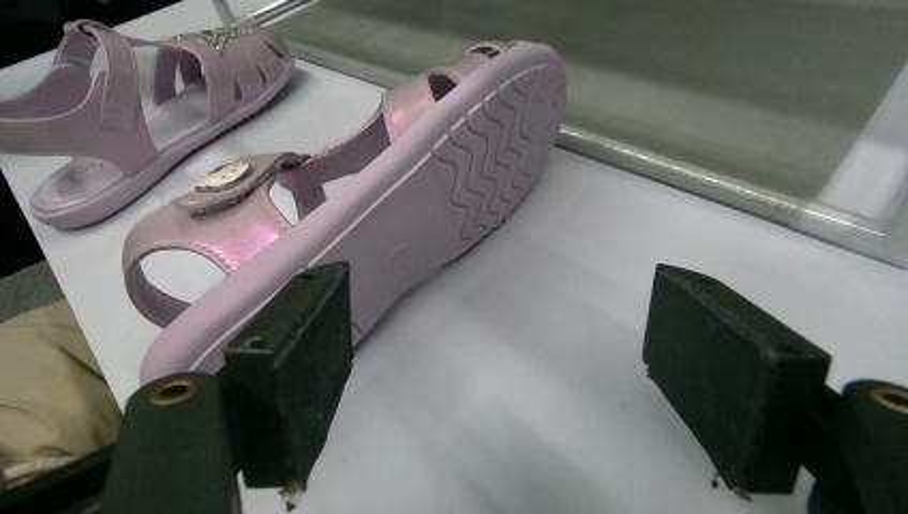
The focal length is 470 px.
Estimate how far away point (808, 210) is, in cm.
16.4
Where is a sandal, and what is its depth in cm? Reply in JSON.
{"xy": [446, 155], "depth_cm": 14.3}
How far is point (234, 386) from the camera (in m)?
0.066
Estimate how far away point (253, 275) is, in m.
0.122
